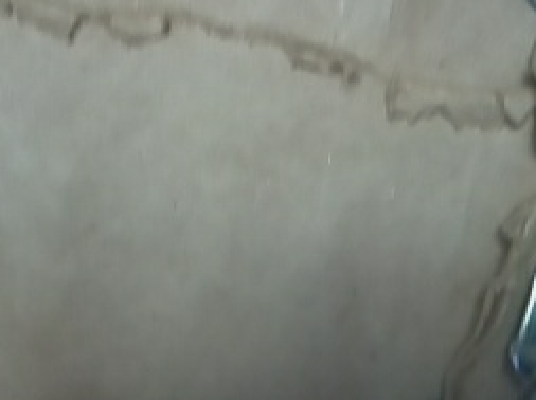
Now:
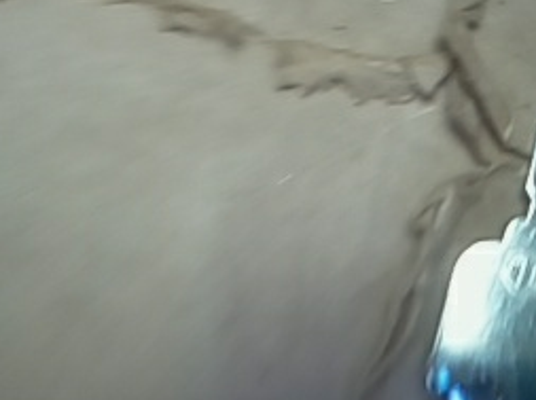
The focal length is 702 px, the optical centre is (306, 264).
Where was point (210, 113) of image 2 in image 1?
[330, 138]
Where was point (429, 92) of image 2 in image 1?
[518, 120]
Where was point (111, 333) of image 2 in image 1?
[246, 322]
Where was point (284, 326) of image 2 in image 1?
[390, 317]
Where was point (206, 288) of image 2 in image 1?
[325, 285]
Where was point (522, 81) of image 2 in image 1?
out of view
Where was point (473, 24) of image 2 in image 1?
out of view
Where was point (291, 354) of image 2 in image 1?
[394, 340]
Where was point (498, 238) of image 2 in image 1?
out of view
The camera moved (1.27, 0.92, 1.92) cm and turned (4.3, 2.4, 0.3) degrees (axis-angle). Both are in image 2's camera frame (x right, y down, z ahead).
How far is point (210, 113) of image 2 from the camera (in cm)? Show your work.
In image 1: (330, 138)
Lens distortion: small
With the camera's turn undone = (330, 138) rotated by (-4.3, -2.4, -0.3) degrees = (300, 192)
Disparity in x = 300 - 210 = 90 px
Pixels from centre = 300 - 306 = -6 px
Depth = (focal length × move right - pixels from centre × move ahead) / disparity = (702 × 1.27 - (-6) × 1.92) / 90 = (891.54 - (-11.52)) / 90 = 903.06 / 90 = 10.0 cm
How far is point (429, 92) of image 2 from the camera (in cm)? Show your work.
In image 1: (518, 120)
Lens distortion: small
With the camera's turn undone = (518, 120) rotated by (-4.3, -2.4, -0.3) degrees = (483, 175)
Disparity in y = 175 - 92 = 83 px
Pixels from centre = 175 - 264 = -89 px
Depth = (focal length × move down - pixels from centre × move ahead) / disparity = (702 × 0.92 - (-89) × 1.92) / 83 = (645.84 - (-170.88)) / 83 = 816.72 / 83 = 9.8 cm
